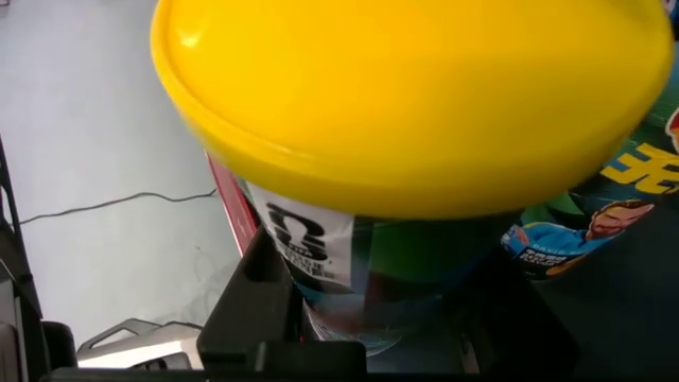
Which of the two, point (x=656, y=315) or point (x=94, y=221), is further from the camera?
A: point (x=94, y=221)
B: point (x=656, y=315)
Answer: A
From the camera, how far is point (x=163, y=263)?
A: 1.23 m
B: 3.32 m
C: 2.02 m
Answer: A
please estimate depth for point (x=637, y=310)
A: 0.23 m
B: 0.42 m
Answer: A
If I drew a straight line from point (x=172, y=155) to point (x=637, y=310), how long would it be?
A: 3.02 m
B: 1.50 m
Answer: B
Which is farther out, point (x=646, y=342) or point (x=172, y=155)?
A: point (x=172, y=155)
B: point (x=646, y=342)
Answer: A
